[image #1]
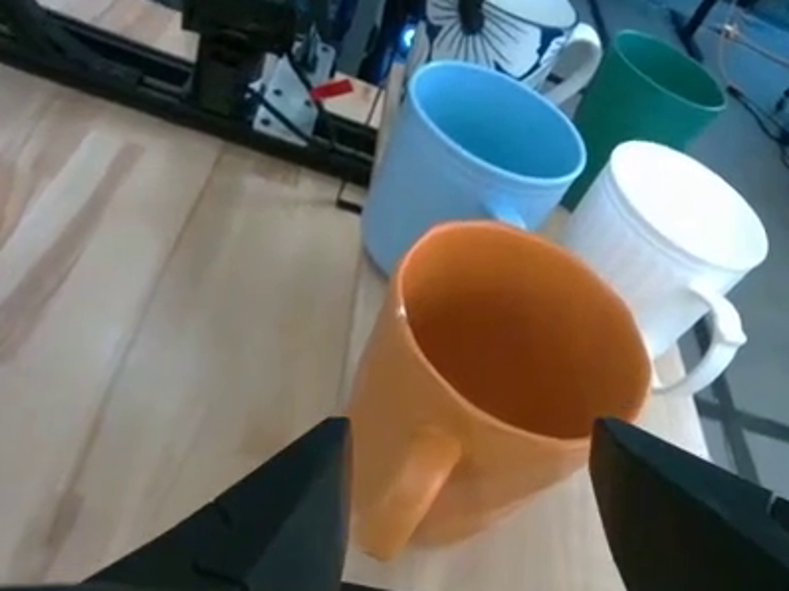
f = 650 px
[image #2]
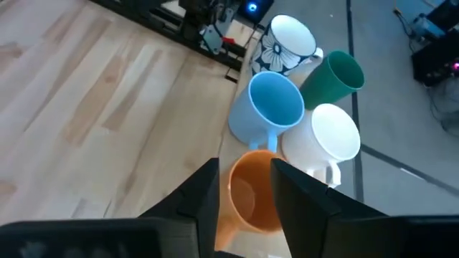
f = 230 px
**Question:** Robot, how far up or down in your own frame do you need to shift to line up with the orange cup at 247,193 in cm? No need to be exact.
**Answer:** 14 cm down

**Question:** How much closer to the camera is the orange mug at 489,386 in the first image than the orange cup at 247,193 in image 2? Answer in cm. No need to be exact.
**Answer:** 6 cm

